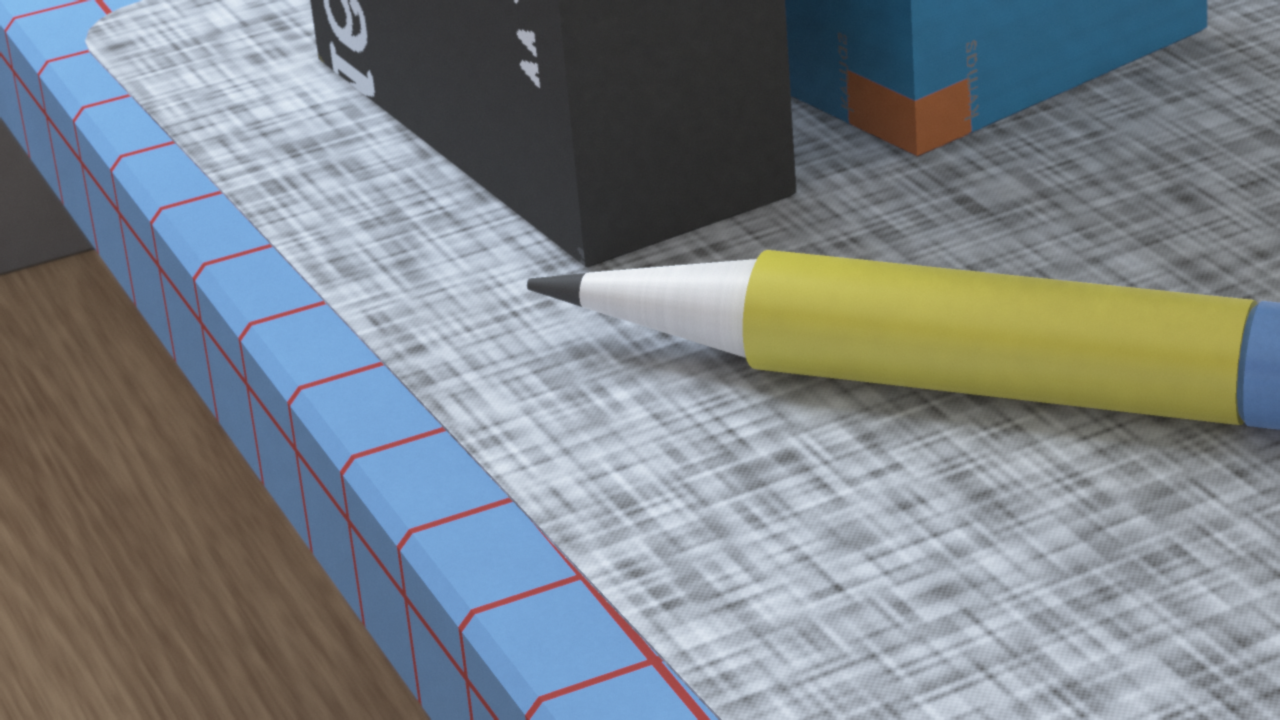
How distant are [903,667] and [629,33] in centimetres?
12.0

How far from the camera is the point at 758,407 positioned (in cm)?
45.3

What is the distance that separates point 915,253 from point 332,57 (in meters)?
0.120

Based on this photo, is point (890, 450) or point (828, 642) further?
point (890, 450)

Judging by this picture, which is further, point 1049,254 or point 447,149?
point 447,149

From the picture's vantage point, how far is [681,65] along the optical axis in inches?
19.06

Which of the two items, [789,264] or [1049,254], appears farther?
[1049,254]

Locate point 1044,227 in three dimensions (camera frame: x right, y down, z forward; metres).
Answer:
(0.060, -0.020, 0.491)

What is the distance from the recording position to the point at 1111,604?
1.335ft

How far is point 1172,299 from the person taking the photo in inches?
17.19

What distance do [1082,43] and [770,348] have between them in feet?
0.339

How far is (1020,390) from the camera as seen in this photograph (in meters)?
0.443

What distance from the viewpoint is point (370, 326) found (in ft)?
1.580

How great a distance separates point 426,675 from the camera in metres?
0.440

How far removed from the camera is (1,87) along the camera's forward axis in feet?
1.999

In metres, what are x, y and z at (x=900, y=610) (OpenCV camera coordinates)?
(0.032, 0.031, 0.409)

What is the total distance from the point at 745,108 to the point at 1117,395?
0.085 metres
